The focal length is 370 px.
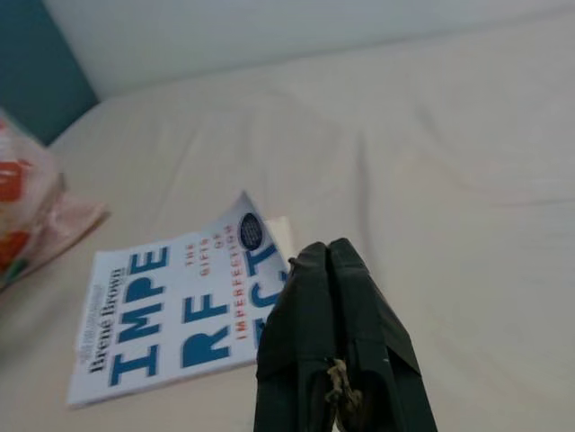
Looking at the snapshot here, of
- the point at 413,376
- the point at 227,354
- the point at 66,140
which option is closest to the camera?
the point at 413,376

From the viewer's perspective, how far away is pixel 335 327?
69 millimetres

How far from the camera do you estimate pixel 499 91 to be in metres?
0.524

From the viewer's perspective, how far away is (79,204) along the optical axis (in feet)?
1.721

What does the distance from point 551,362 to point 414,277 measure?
0.337 feet

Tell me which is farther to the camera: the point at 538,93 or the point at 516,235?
the point at 538,93

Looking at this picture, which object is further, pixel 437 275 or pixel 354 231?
pixel 354 231

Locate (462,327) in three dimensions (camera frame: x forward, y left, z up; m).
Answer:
(0.263, -0.125, -0.081)

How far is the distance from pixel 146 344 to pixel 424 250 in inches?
10.01

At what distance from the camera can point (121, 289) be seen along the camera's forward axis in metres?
0.368

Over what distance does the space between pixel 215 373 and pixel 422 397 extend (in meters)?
0.249

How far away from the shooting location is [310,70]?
2.514ft

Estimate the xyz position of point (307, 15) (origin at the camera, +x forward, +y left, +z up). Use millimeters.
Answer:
(815, -44, 440)

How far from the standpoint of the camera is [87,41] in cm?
86.4

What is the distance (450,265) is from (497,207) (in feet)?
0.295

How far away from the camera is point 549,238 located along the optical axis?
308mm

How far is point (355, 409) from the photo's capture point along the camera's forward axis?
63 millimetres
